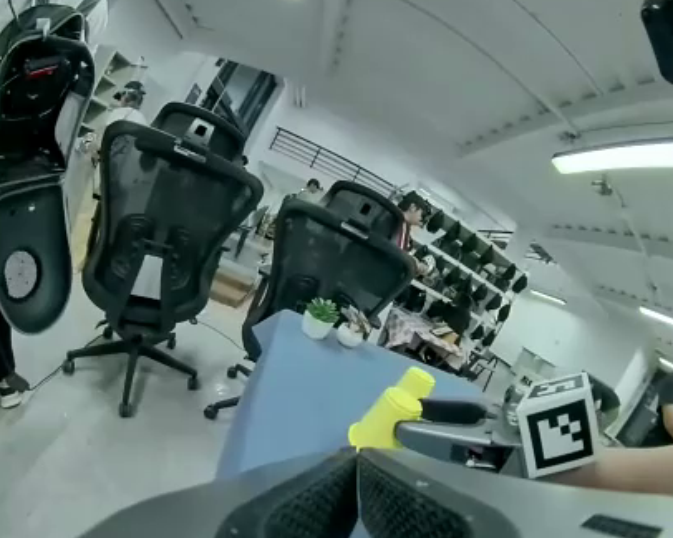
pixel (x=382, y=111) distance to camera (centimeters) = 300
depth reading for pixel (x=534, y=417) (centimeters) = 14
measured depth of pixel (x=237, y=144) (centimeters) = 80
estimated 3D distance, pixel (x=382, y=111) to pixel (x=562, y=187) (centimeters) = 231
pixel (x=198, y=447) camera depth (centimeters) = 78
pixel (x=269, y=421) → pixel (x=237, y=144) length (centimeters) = 85
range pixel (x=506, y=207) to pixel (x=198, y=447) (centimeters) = 424
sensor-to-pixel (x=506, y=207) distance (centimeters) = 325
